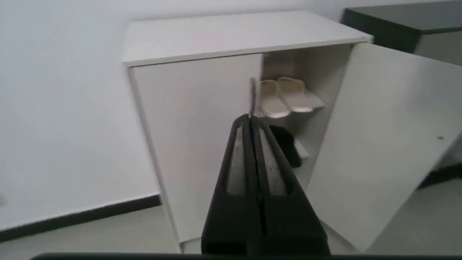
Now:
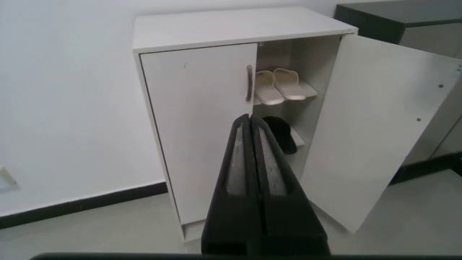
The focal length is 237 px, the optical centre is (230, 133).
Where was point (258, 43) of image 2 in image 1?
[262, 54]
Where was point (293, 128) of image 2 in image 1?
[297, 140]
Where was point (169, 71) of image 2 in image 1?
[163, 84]
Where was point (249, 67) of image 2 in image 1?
[252, 79]
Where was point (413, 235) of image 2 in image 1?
[423, 250]
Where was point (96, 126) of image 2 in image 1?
[89, 137]
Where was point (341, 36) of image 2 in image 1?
[352, 44]
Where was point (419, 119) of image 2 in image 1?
[441, 137]
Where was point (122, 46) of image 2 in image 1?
[116, 53]
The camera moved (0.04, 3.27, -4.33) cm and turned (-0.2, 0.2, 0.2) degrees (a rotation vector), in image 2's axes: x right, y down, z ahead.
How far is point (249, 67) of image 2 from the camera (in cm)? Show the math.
In image 1: (252, 79)
Lens distortion: small
With the camera's turn undone = (252, 79) rotated by (0.2, -0.2, -0.2) degrees = (251, 78)
Disparity in y = 78 - 67 = 11 px
Pixels from centre = 78 - 133 = -55 px
Depth = (focal length * move down - pixels from centre * move ahead) / disparity = (237 * 3.27 - (-55) * (-4.33)) / 11 = (774.99 - 238.15) / 11 = 536.84 / 11 = 48.8 cm
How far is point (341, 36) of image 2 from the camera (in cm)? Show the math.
In image 1: (352, 44)
Lens distortion: small
With the camera's turn undone = (352, 44) rotated by (0.2, -0.2, -0.2) degrees = (351, 43)
Disparity in x = 351 - 341 = 10 px
Pixels from centre = 351 - 230 = 121 px
Depth = (focal length * move right - pixels from centre * move ahead) / disparity = (237 * 0.04 - 121 * (-4.33)) / 10 = (9.48 - (-523.93)) / 10 = 533.41 / 10 = 53.3 cm
